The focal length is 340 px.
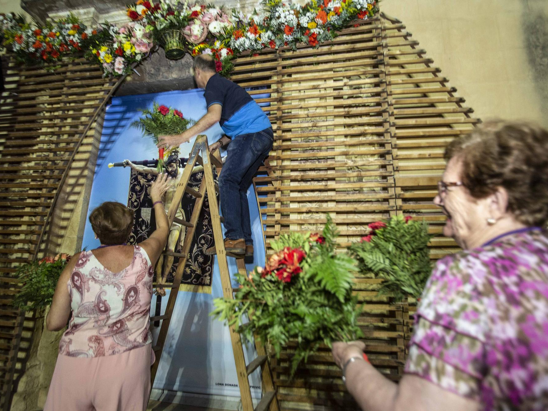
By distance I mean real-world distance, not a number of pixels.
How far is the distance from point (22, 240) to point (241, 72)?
8.72 ft

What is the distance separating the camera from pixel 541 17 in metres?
3.04

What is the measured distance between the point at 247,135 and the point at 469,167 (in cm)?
184

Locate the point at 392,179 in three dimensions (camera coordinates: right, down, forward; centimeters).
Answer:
(93, -20, 265)

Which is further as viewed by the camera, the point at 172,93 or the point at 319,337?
the point at 172,93

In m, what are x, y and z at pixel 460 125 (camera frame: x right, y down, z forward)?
(1.54, -0.66, 2.80)

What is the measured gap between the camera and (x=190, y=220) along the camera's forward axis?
9.99 feet

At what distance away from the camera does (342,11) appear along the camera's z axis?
2.98m

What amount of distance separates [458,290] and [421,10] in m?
3.40

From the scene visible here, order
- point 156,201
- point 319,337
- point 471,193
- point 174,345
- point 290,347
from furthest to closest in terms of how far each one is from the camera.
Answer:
point 174,345
point 290,347
point 156,201
point 319,337
point 471,193

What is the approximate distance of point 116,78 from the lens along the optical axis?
3.50 metres

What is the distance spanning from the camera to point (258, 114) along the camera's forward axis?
2682mm

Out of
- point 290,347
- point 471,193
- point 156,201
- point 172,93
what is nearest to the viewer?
point 471,193

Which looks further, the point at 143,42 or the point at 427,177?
the point at 143,42

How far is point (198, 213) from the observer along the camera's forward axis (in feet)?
9.02

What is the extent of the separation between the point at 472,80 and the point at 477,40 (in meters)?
0.39

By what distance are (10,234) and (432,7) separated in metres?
4.70

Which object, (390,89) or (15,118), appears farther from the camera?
(15,118)

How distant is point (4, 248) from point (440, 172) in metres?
4.08

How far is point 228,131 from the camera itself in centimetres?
275

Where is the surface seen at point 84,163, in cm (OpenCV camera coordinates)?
(-200, -44, 354)

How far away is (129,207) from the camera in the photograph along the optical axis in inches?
130

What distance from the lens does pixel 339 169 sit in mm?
2900
